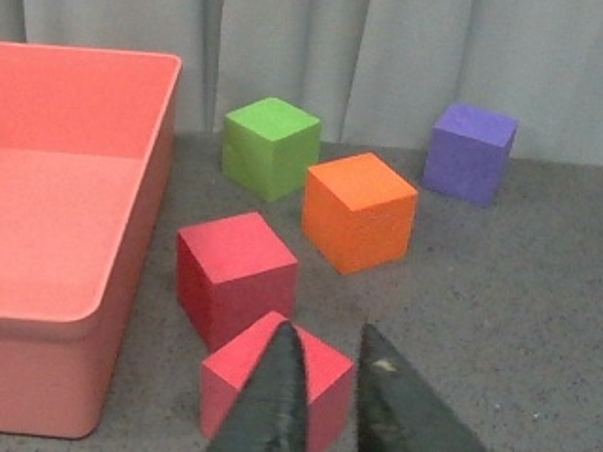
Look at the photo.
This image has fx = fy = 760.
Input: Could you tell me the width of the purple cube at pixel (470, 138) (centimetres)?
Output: Approximately 6.4 cm.
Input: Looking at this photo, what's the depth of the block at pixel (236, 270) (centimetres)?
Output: I'd estimate 46.7 cm.
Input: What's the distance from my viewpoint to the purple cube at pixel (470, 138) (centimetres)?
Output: The depth is 62.6 cm.
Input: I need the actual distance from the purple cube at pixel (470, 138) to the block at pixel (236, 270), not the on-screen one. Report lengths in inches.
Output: About 10.5 in.
